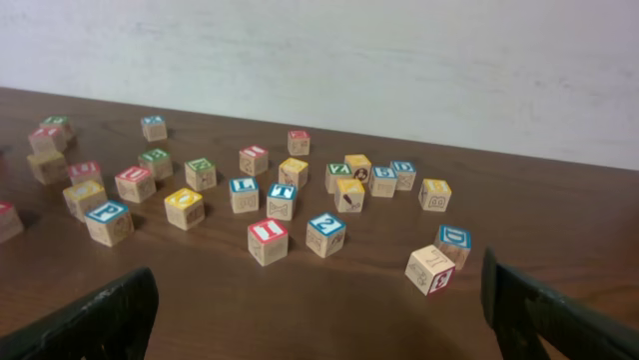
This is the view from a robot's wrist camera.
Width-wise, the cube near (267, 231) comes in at 3.9 centimetres.
